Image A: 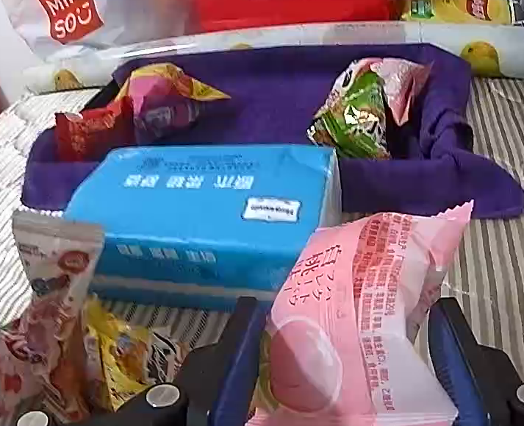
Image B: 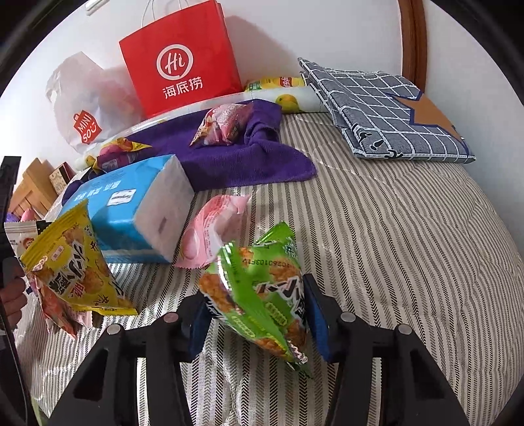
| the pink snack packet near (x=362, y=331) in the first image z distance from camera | 3.8 inches |
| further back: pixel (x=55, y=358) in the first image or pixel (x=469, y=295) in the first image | pixel (x=469, y=295) in the first image |
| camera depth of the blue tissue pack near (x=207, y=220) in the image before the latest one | 8.8 inches |
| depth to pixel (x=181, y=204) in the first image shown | 9.2 inches |
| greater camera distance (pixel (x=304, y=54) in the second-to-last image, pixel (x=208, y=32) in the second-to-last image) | pixel (x=208, y=32) in the second-to-last image |
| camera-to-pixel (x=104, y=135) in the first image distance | 13.8 inches |
